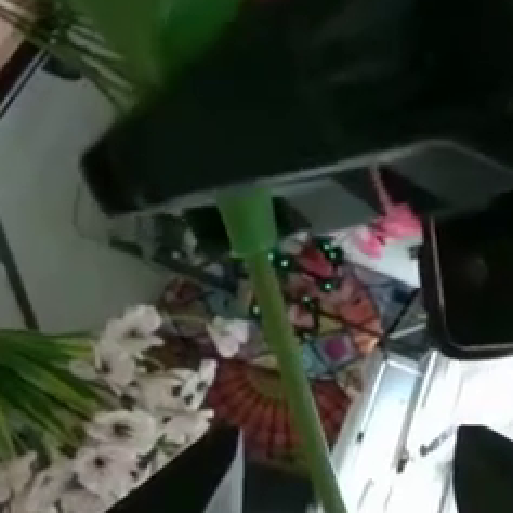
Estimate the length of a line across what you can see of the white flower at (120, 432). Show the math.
Real size ≈ 4.0 cm
Edges: (85, 432), (156, 432)
Size in the image = 156 - 85 = 71 px
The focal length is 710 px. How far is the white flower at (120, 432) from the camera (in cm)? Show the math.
Depth = focal length · real size / size in the image = 710 · 4.0 / 71 = 40.0 cm
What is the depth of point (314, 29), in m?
0.120
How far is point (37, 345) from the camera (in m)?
0.424
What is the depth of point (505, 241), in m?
0.178
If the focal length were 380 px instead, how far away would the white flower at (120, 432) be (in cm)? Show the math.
Depth = focal length · real size / size in the image = 380 · 4.0 / 71 = 21.4 cm
